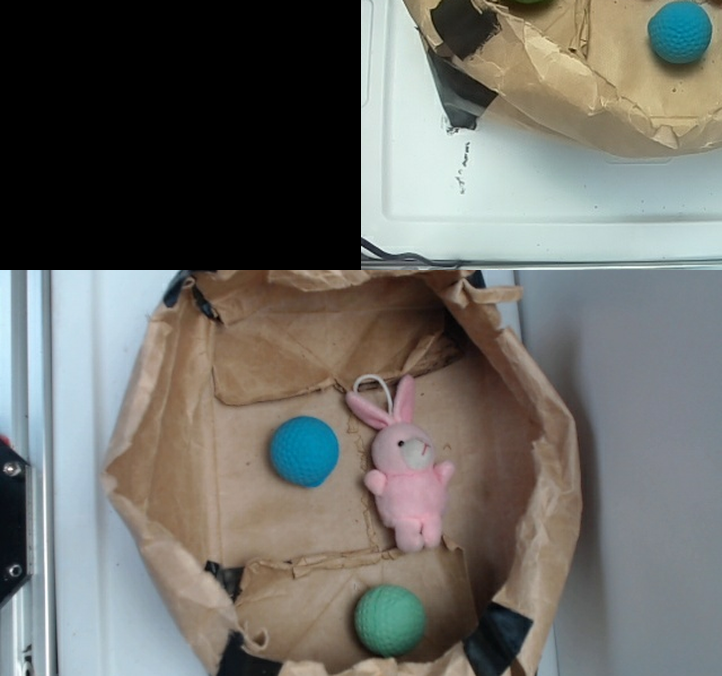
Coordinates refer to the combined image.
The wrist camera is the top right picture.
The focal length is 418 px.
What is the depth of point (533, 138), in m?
0.294
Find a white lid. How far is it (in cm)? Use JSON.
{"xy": [645, 189], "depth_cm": 28.8}
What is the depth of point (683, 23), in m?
0.268
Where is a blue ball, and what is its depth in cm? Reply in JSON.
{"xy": [679, 30], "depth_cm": 26.8}
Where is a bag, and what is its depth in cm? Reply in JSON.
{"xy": [618, 112], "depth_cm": 17.1}
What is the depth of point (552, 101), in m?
0.178
